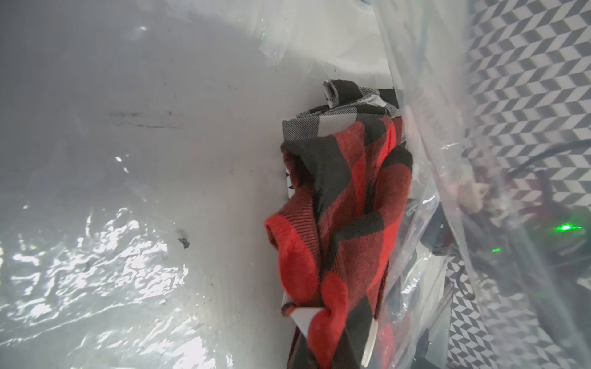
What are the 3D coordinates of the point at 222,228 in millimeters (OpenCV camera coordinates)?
(-64, 30, 167)

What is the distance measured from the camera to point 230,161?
16.6cm

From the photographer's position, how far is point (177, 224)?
144 mm

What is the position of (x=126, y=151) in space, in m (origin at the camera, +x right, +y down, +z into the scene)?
(-0.104, -0.021, 0.122)

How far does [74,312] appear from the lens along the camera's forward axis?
11.4 cm

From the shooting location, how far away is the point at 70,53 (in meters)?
0.10

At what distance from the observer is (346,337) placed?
70mm

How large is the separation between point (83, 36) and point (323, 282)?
0.17m

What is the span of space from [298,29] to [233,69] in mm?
86

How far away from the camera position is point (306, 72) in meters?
0.21

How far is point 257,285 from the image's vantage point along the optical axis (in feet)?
0.64

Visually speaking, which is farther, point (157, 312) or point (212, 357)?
point (212, 357)

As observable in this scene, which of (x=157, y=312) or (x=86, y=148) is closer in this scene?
(x=86, y=148)

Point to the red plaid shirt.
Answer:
[345,224]

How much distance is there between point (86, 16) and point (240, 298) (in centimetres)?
20.1

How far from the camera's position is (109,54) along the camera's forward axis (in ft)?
0.38

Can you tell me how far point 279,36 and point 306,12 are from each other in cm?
4.6

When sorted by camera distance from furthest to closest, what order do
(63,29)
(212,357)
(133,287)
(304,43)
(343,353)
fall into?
(304,43)
(212,357)
(133,287)
(63,29)
(343,353)
